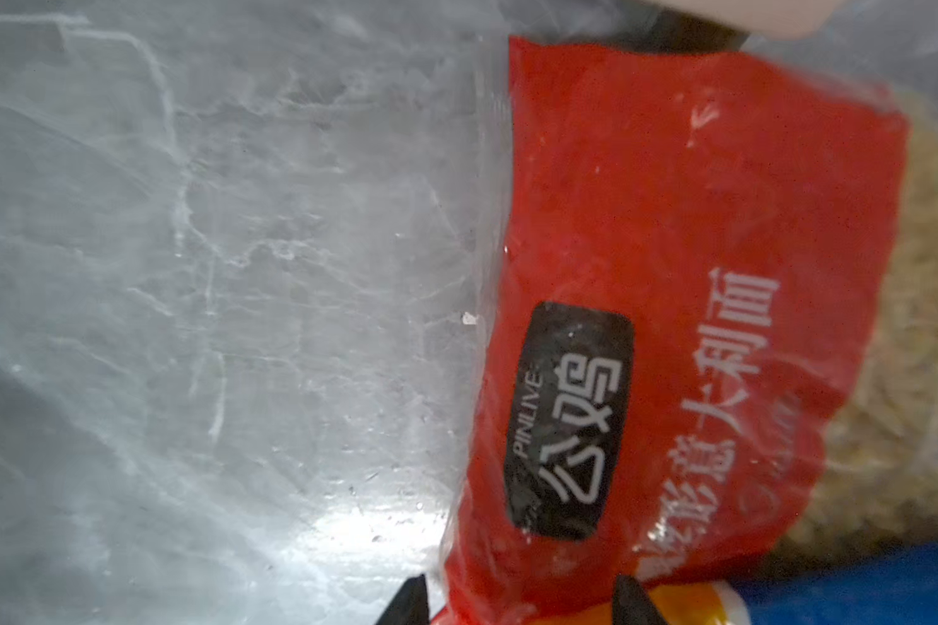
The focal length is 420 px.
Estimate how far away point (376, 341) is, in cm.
13.8
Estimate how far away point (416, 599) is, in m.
0.085
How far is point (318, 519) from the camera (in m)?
0.143
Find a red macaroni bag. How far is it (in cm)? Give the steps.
Pixel: (698, 244)
Edge pixels: (488, 351), (845, 399)
Span in the image = √((845 − 488)² + (399 − 351)²) = 360 px
Physical span ≈ 7.8 cm
Distance from the camera = focal length × physical span ÷ span in the image = 420 × 7.8 ÷ 360 = 9.1 cm
